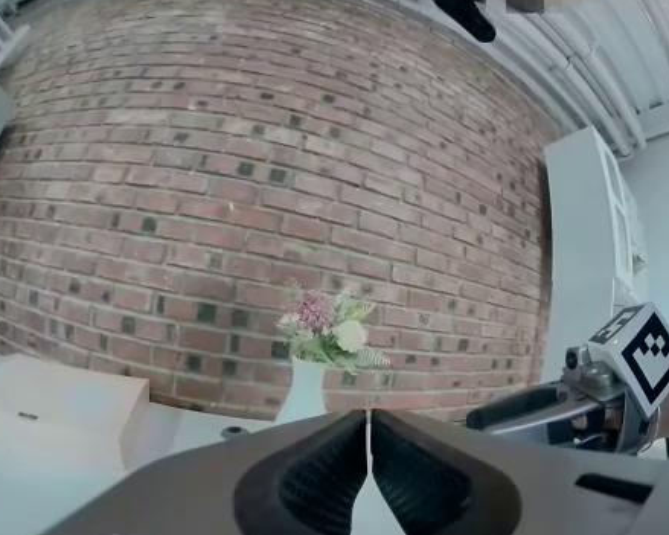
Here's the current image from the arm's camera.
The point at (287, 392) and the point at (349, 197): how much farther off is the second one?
Approx. 3.9 in.

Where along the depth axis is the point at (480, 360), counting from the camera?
Approx. 25.3 in.

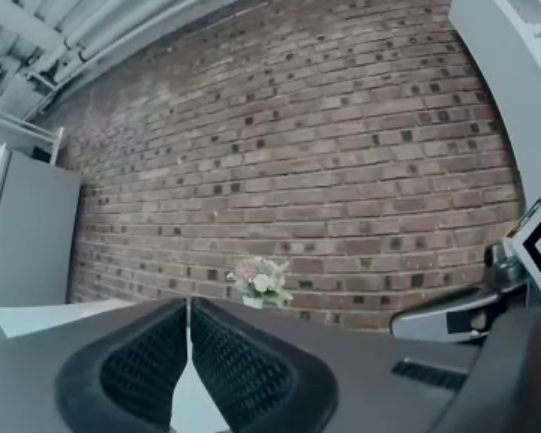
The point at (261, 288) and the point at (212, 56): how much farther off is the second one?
Approx. 19.1 in.

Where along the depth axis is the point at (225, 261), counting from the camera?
Approx. 35.1 in.

